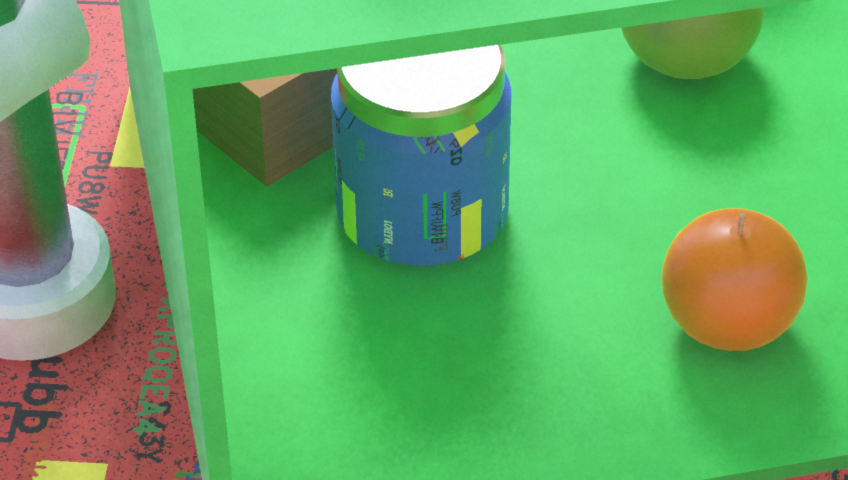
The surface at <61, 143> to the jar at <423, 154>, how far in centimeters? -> 22.2
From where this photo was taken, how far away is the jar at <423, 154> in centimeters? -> 103.2
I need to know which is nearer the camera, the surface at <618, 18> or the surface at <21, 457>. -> surface at <618, 18>
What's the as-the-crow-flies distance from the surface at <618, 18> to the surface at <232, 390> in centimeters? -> 30.8
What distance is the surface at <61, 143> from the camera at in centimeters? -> 116.3
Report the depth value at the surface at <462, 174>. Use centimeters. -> 104.6
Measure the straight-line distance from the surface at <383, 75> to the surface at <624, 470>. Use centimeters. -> 20.2
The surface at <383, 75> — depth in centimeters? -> 103.8
